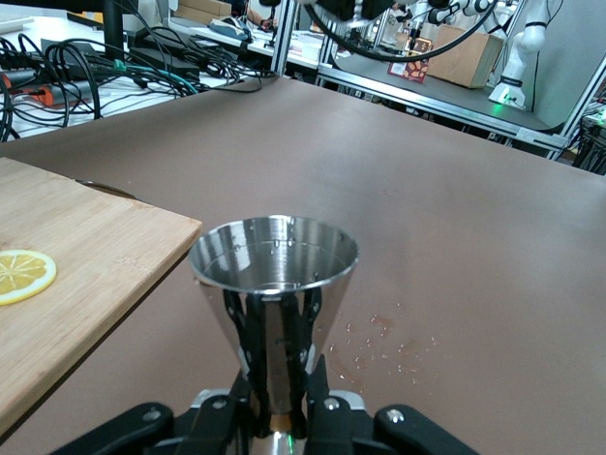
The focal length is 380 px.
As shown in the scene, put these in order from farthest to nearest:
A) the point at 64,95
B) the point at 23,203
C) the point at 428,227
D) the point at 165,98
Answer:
1. the point at 165,98
2. the point at 64,95
3. the point at 428,227
4. the point at 23,203

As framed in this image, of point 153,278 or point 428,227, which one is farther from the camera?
point 428,227

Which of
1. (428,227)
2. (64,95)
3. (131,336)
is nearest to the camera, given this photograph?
(131,336)

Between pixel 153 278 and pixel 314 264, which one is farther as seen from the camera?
pixel 153 278

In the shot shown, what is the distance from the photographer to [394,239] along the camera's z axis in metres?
0.503

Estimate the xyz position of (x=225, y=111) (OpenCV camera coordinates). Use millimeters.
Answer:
(-169, -252, 821)

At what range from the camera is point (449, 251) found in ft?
1.677

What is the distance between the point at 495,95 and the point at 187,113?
7.522 feet

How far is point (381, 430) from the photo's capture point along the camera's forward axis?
104 mm

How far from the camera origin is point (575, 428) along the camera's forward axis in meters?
0.299

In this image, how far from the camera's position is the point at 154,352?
272 millimetres

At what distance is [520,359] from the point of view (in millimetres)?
356

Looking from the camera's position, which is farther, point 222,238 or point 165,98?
point 165,98

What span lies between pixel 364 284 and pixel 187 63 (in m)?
0.889

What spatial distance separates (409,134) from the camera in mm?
1047

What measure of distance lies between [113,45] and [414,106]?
55.99 inches

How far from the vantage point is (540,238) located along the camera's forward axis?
62.4 centimetres

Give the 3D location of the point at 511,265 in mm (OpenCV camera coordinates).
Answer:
(292, 54, 517)

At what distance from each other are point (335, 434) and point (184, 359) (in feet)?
0.675

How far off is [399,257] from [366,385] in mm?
208

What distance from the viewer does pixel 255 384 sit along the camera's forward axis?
116 millimetres

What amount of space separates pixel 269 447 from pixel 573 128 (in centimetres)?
210.2

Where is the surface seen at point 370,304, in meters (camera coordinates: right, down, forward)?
(0.068, 0.078, 0.376)
